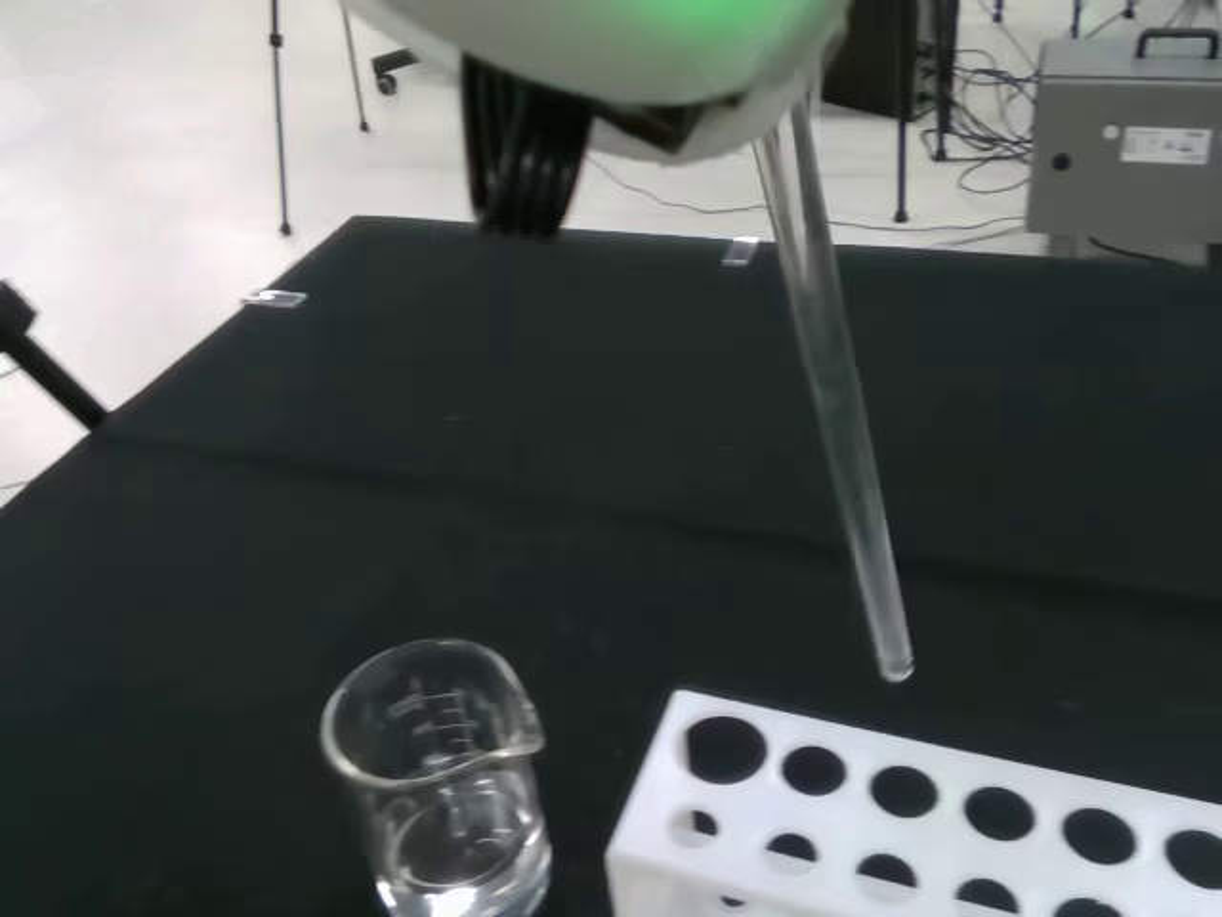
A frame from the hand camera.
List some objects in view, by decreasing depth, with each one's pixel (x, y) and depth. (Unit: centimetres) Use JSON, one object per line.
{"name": "black tripod", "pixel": [905, 54], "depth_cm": 292.3}
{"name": "gray metal box", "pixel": [1129, 146], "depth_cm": 216.8}
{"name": "glass beaker", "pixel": [434, 744], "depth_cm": 45.7}

